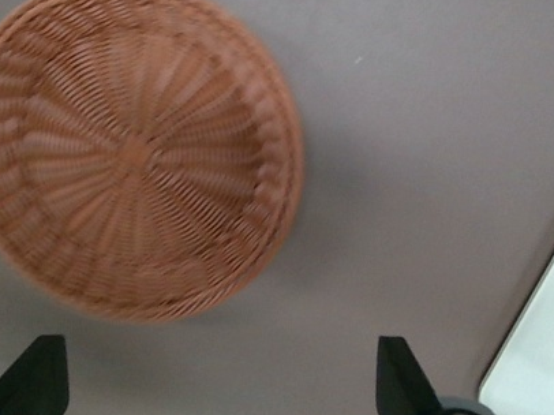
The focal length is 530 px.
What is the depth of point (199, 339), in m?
0.539
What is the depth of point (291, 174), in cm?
43.3
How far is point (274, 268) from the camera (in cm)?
51.5
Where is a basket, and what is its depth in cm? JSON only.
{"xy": [130, 130], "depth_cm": 47.3}
